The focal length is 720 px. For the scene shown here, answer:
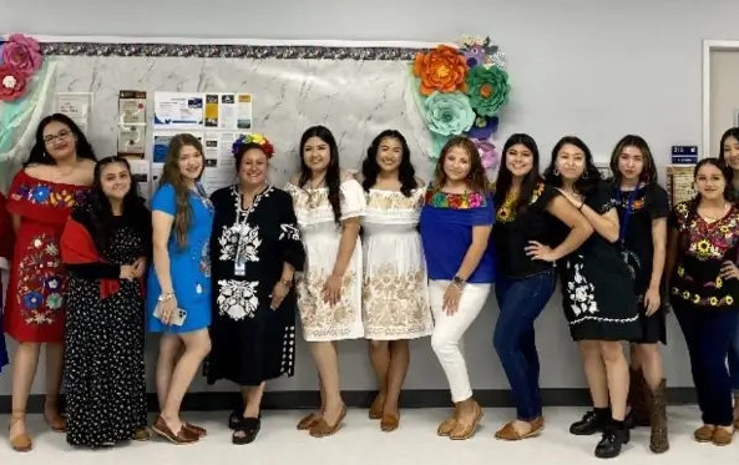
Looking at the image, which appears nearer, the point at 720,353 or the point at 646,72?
the point at 720,353

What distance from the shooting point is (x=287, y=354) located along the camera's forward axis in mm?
3336

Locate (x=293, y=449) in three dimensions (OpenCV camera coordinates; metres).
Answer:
(-0.33, 0.94, 3.11)

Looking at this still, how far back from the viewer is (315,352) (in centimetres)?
336

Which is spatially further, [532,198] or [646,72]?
[646,72]

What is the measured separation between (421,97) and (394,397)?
149 cm

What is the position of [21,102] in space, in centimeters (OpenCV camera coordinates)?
(-169, -63, 344)

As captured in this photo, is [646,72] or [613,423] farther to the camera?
[646,72]

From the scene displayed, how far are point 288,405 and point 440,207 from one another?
131 centimetres

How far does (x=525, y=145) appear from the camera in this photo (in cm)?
323

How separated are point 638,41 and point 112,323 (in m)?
2.93

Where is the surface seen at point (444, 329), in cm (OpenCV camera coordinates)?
(34, 44, 330)

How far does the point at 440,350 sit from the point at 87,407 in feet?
5.11

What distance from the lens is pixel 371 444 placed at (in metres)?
3.19

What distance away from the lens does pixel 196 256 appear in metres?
3.11

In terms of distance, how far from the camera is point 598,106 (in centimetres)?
379

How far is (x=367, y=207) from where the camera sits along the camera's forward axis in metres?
3.33

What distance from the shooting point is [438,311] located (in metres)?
3.34

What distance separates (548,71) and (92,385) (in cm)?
266

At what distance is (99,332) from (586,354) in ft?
7.12

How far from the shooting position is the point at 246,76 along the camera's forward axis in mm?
3600
